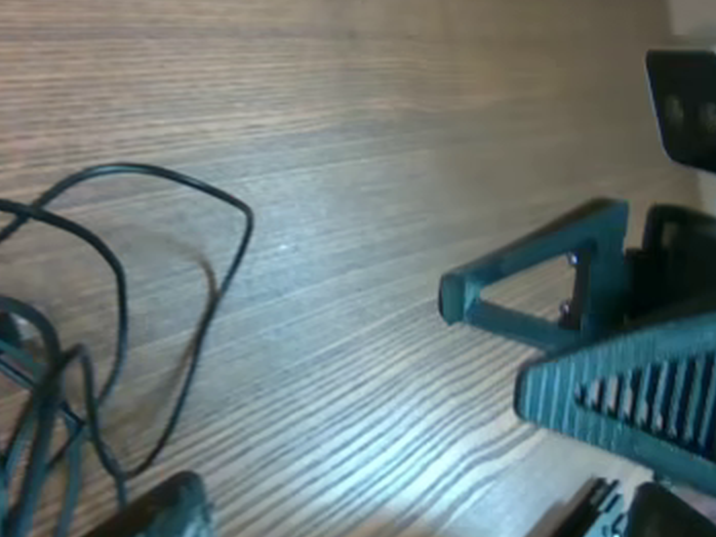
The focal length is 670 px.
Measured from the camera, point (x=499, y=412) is 48 centimeters away.
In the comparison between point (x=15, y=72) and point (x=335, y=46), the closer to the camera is point (x=15, y=72).
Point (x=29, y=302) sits 27 centimeters from the camera.
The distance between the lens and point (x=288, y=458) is 35 centimeters.
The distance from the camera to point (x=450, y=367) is 45 centimeters.
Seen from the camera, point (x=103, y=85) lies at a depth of 30 centimeters.
